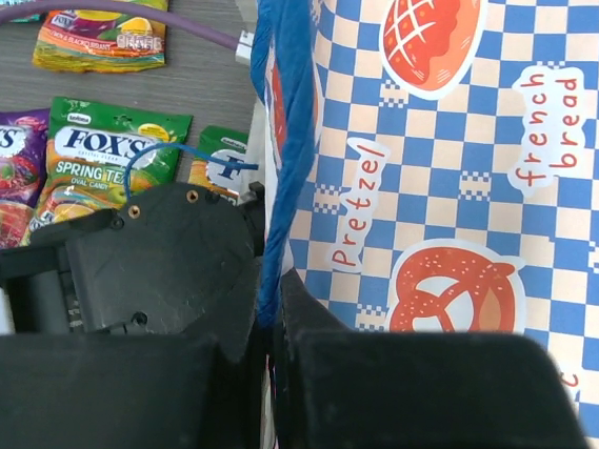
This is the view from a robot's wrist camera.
Q1. Relative to my gripper, is the bagged orange pouch on the left or the right?
A1. Left

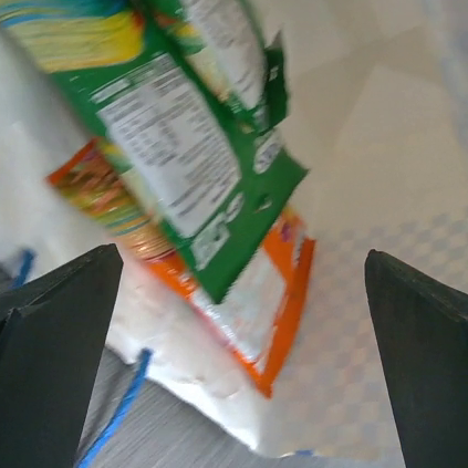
Q2. Relative to my gripper, is the green snack pouch at x=214, y=182 on the left or the right?
A2. Left

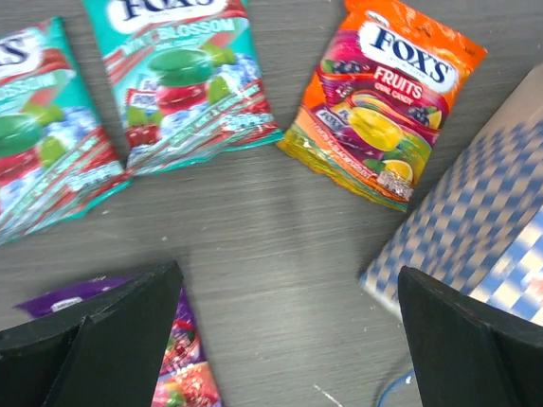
Q3. Relative to my gripper, is the green snack pouch at x=184, y=73 on the left or the right?
A3. Left

